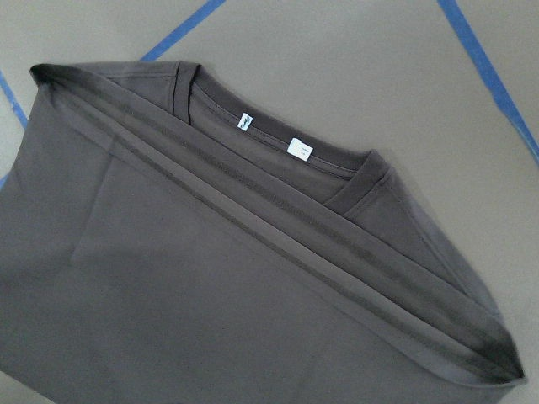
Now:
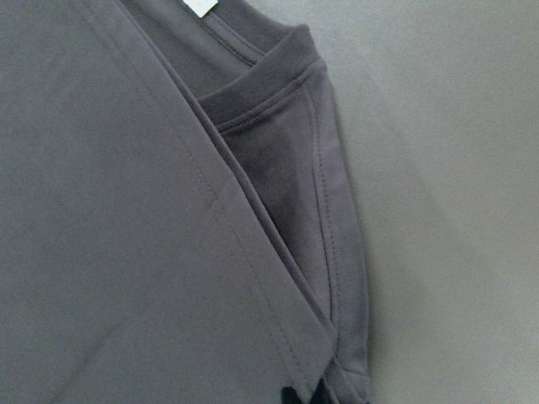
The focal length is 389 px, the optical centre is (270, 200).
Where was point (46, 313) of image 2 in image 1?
[114, 285]
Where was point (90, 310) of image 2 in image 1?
[137, 289]
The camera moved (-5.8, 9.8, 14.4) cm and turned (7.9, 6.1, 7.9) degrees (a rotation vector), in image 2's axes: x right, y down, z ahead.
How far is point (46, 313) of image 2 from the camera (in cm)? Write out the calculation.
Same point in image 1: (114, 285)
Lens distortion: small
Without the rotation = (114, 285) rotated by (-7.9, -6.1, -7.9) degrees = (74, 375)
Shift in y = 375 − 313 = 62 px
Pixels from centre = 375 − 200 = 175 px
Depth = (focal length × move down − pixels from centre × move ahead) ÷ shift = (389 × 9.8 − 175 × 14.4) ÷ 62 = (3812.2 − 2520) ÷ 62 = 1292.2 ÷ 62 = 20.8 cm
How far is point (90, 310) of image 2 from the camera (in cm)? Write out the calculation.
Same point in image 1: (137, 289)
Lens distortion: small
Without the rotation = (137, 289) rotated by (-7.9, -6.1, -7.9) degrees = (100, 375)
Shift in y = 375 − 310 = 65 px
Pixels from centre = 375 − 200 = 175 px
Depth = (focal length × move down − pixels from centre × move ahead) ÷ shift = (389 × 9.8 − 175 × 14.4) ÷ 65 = (3812.2 − 2520) ÷ 65 = 1292.2 ÷ 65 = 19.9 cm
